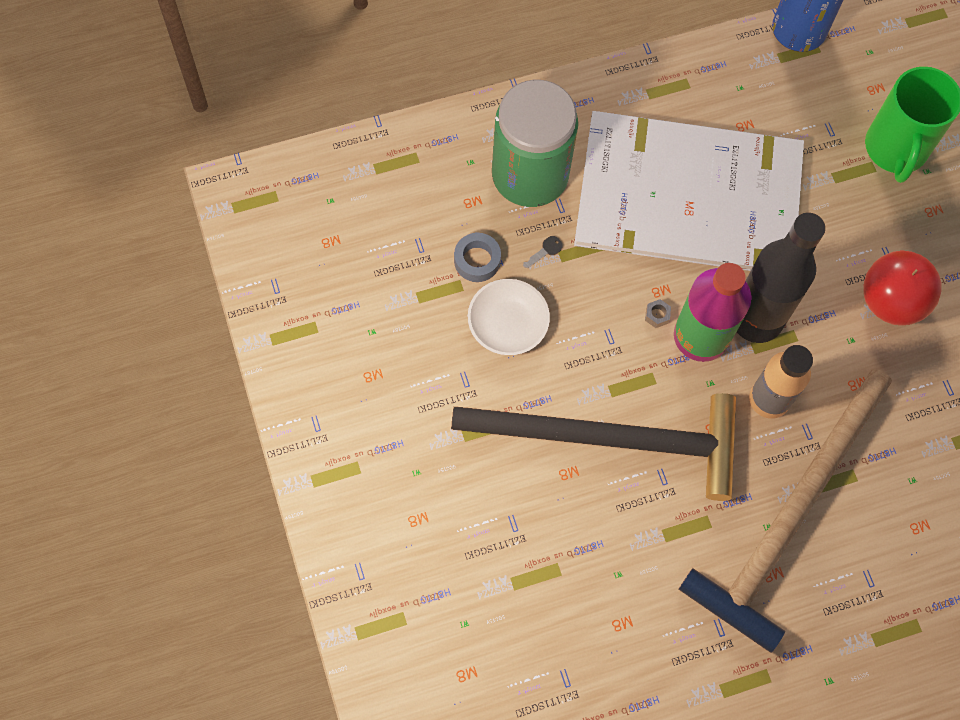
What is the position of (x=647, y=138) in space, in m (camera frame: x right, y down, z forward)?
(0.191, -0.253, 1.578)

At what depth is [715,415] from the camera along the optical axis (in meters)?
1.455

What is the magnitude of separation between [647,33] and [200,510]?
1261mm

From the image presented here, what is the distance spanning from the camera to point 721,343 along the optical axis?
57.14 inches

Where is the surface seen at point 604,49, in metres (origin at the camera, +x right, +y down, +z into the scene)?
(0.244, -0.608, 2.710)

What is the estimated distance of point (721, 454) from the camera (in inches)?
56.59

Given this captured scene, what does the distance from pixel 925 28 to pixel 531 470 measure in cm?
72.8

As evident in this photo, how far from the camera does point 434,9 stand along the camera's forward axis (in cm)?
273.2

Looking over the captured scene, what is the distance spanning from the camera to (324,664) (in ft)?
4.530

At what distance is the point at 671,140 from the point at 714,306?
27.7cm

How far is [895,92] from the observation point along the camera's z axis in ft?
4.911

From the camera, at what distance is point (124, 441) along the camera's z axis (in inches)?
95.10

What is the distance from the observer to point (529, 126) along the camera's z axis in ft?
4.711

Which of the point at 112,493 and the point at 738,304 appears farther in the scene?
the point at 112,493

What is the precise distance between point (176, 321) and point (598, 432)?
4.118 feet

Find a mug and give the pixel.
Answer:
(907, 136)

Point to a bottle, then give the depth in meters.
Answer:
(712, 312), 1.388 meters

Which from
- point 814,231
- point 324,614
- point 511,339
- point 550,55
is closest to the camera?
point 814,231

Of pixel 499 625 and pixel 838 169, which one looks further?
pixel 838 169
